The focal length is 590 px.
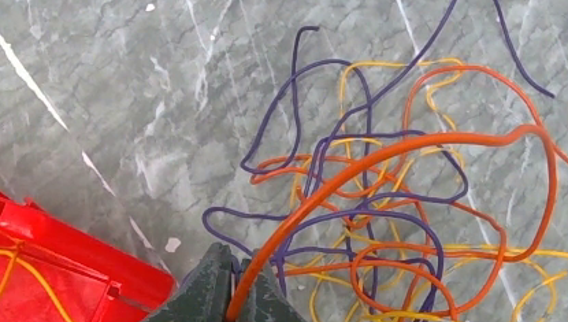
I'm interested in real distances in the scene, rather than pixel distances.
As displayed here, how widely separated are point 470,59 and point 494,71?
14 millimetres

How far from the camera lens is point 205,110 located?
0.934 ft

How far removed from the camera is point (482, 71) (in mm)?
302

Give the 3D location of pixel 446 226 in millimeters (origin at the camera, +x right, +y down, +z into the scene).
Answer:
(76, 31, 276)

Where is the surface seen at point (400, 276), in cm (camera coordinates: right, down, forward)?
(5.3, 5.2, 26.7)

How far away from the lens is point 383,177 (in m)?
0.274

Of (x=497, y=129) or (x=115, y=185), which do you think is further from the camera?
(x=497, y=129)

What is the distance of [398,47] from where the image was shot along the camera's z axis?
303mm

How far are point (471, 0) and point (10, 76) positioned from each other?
236 millimetres

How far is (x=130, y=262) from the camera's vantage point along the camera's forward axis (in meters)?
0.211

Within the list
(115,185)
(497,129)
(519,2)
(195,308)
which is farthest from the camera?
(519,2)

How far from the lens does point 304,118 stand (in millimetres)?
287

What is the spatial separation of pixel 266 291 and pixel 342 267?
16.1 cm

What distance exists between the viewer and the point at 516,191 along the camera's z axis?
0.930ft

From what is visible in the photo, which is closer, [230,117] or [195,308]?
[195,308]

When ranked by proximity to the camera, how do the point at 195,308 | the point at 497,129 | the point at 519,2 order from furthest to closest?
the point at 519,2, the point at 497,129, the point at 195,308

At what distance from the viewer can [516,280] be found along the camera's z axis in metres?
0.270

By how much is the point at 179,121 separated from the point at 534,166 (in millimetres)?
172

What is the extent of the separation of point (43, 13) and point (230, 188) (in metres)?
0.131

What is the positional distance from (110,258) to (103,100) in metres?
0.103

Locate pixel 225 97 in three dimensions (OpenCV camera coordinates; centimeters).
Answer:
(-2.9, -3.0, 28.8)

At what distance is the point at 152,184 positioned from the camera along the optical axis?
0.271 m

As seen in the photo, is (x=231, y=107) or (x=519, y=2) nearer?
(x=231, y=107)
